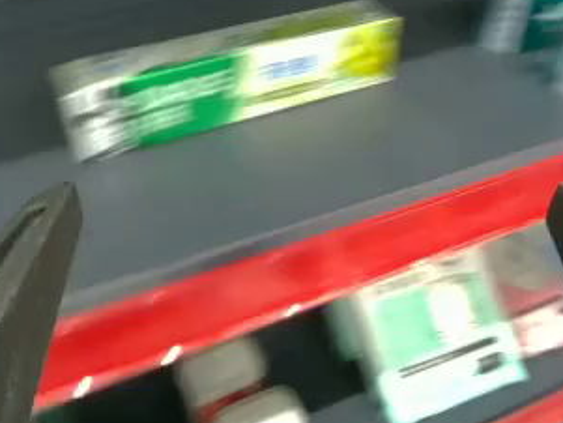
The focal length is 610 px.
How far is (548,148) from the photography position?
15.23 inches

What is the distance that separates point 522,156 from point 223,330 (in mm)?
213

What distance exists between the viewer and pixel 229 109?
0.404 meters

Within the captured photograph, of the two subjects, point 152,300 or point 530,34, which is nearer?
point 152,300

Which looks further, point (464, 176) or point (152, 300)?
point (464, 176)

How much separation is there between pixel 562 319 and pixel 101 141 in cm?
63.3

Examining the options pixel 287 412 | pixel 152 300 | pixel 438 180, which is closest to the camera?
pixel 152 300

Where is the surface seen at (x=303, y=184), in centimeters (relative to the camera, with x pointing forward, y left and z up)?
(36.2, -1.3, 1.5)

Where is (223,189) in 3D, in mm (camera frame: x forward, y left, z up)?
(360, 34, 12)

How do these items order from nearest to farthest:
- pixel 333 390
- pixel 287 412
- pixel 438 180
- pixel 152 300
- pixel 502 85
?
pixel 152 300, pixel 438 180, pixel 502 85, pixel 287 412, pixel 333 390

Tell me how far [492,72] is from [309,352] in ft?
1.378

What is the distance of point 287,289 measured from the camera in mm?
334

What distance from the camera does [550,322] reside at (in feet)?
2.513

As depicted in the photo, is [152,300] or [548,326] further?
[548,326]

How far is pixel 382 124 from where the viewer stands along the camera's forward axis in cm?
40.9

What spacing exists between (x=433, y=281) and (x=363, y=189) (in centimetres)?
39.9

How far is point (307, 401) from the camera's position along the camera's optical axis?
71.1 cm

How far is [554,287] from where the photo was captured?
79.6 cm

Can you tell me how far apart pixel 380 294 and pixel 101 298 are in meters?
0.456

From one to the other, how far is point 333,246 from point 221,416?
0.343 meters

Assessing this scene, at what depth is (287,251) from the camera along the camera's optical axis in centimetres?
33.0

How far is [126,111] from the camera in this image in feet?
1.222

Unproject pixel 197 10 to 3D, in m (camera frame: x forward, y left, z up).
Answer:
(0.550, 0.076, 0.179)
